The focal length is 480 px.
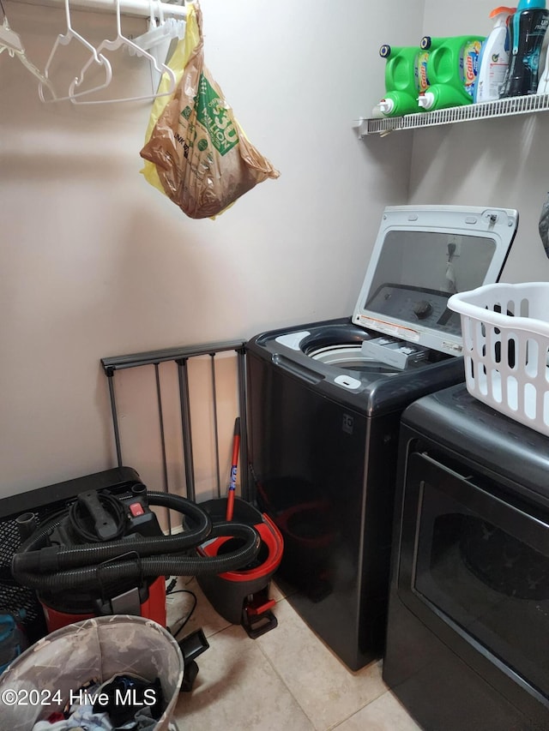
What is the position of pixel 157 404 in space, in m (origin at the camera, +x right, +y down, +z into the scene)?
(-0.41, 0.14, 1.68)

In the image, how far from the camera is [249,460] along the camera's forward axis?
72.9 inches

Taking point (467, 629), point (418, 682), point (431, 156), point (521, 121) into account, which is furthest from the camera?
point (431, 156)

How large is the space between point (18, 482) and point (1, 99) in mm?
1094

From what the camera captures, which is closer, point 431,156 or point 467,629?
point 467,629

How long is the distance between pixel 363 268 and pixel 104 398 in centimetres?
112

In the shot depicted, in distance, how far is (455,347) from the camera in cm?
142

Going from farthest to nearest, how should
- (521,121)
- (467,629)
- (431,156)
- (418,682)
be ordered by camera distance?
(431,156) > (521,121) > (418,682) > (467,629)

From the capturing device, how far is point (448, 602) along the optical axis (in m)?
1.09

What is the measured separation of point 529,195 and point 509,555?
3.81 ft

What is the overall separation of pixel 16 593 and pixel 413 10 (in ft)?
7.73

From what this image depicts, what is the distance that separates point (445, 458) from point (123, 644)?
2.92 ft

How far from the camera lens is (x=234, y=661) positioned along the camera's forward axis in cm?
147

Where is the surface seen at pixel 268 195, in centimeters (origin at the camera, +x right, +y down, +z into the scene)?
(-2, -59, 165)

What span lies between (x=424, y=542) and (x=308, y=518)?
1.38 feet

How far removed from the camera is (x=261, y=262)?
172 centimetres

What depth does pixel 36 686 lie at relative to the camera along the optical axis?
109 centimetres

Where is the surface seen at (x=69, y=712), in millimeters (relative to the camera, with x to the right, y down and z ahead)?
(-480, 814, 1118)

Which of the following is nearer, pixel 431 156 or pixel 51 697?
pixel 51 697

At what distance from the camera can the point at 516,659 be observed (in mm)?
956

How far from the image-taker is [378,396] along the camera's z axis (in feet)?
3.79

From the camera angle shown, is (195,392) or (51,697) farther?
(195,392)

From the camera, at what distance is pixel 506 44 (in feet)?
4.36
